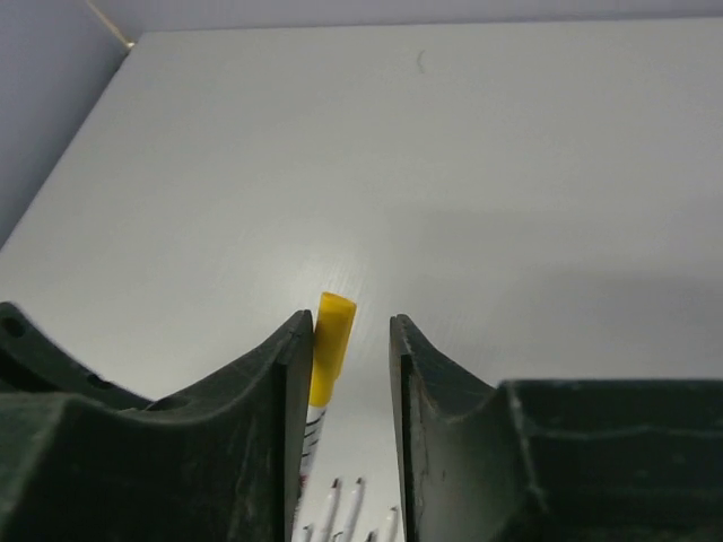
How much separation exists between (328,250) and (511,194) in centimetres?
17.3

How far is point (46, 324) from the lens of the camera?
0.494 meters

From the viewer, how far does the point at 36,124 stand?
2.102ft

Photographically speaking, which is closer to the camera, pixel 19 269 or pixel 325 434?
pixel 325 434

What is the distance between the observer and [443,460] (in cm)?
6.5

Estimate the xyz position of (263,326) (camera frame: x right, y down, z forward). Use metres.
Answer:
(-0.098, 0.054, 0.408)

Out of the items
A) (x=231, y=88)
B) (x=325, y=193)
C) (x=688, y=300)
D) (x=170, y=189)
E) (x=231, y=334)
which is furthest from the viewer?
(x=231, y=88)

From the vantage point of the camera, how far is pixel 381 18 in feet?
1.742

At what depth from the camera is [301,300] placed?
408mm

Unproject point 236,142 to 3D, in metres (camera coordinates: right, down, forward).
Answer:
(-0.158, -0.148, 0.523)

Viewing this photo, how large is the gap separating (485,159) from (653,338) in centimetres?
20.3

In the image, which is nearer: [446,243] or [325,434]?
[325,434]

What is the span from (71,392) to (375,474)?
23.3cm

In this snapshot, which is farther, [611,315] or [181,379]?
[181,379]

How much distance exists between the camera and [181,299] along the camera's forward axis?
0.450m

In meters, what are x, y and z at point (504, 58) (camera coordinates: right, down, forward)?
(0.138, -0.216, 0.455)

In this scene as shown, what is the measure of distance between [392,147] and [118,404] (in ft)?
1.167

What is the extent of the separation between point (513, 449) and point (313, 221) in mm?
413

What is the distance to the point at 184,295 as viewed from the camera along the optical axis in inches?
17.80

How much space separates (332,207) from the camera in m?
0.441

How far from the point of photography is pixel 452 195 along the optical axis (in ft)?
1.331

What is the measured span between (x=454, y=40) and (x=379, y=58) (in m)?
0.087

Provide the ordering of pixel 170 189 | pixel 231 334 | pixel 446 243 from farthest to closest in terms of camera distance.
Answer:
pixel 170 189 → pixel 231 334 → pixel 446 243
